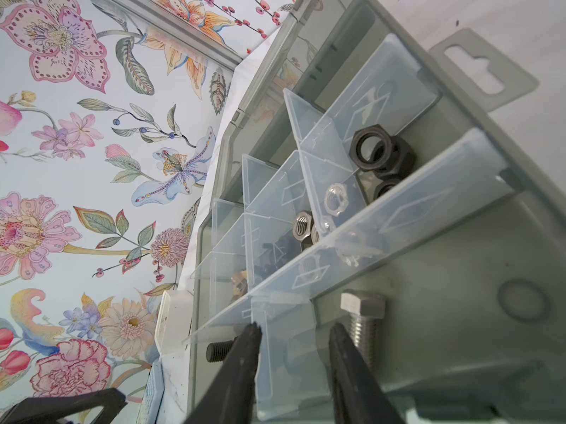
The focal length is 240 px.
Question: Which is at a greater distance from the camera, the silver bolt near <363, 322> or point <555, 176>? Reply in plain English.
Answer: I'd go with the silver bolt near <363, 322>.

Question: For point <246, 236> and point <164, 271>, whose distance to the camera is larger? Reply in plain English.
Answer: It's point <164, 271>.

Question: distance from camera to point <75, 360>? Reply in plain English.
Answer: About 543 mm.

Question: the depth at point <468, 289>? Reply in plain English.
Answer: It's 110 mm away.

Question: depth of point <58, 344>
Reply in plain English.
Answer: Looks like 522 mm.

